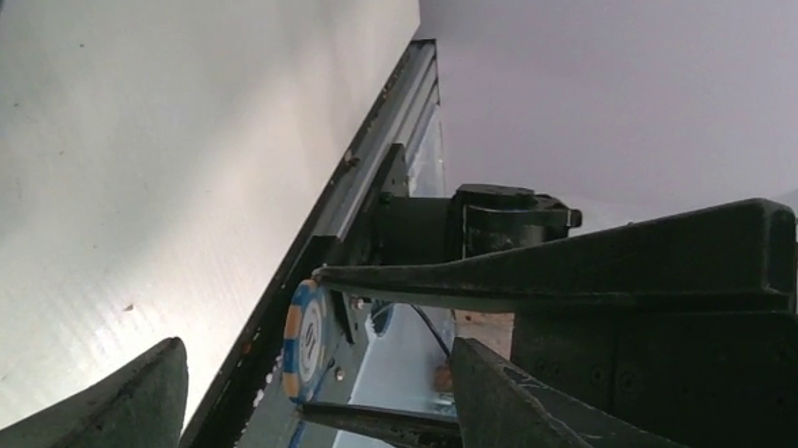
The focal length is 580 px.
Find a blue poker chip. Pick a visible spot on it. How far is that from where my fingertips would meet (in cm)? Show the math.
Where the fingertips would meet: pixel (319, 349), depth: about 14.9 cm
Blue poker chip: pixel (304, 332), depth: about 17.5 cm
Ahead = object depth - fingertip depth = 17.5 - 14.9 = 2.6 cm
Right of the fingertips: about -0.5 cm
Down from the fingertips: about -0.2 cm
Straight-line distance = sqrt(ahead^2 + right^2 + down^2) = sqrt(2.6^2 + (-0.5)^2 + (-0.2)^2) = 2.7 cm
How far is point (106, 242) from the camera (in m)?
0.206
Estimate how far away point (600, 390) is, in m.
0.169
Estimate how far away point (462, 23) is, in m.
0.654
